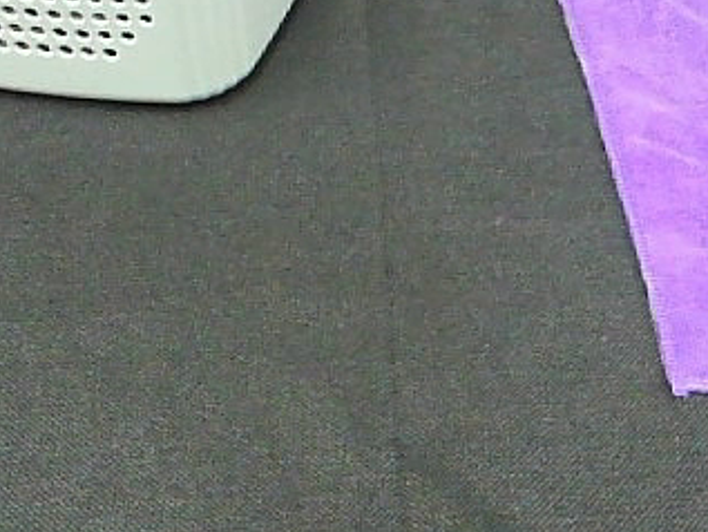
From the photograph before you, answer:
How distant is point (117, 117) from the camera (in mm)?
529

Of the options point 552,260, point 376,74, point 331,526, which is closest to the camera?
point 331,526

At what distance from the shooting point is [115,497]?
1.319 ft

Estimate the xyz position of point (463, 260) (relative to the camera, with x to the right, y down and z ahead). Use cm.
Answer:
(4.6, -0.2, 46.4)

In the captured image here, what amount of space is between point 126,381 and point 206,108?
15.5cm

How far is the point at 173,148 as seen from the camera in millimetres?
514

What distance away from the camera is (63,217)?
0.490m

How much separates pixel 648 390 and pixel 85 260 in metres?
0.239

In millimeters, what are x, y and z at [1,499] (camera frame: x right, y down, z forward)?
(-127, 85, 404)

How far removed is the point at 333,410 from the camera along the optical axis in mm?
421

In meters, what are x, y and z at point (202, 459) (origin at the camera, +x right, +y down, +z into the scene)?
(-0.056, 0.072, 0.410)

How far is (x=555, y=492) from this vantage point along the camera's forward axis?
39.4 centimetres

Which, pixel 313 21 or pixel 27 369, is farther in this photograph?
pixel 313 21

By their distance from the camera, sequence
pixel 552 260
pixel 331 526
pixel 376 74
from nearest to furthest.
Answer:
1. pixel 331 526
2. pixel 552 260
3. pixel 376 74

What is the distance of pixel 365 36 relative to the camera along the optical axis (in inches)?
21.96

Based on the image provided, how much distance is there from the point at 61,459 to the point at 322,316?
11.4 cm

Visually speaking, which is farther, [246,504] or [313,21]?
[313,21]

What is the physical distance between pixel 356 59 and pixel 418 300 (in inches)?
6.02

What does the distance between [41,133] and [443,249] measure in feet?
0.659

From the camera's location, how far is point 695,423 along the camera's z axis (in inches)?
16.10

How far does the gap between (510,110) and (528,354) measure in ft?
0.456

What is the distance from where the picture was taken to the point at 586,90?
526 mm

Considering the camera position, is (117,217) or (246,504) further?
(117,217)
